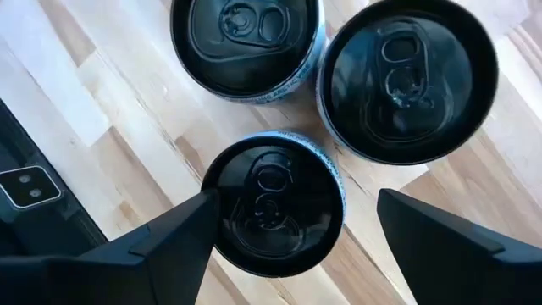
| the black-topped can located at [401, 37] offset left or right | Right by 1 in. |
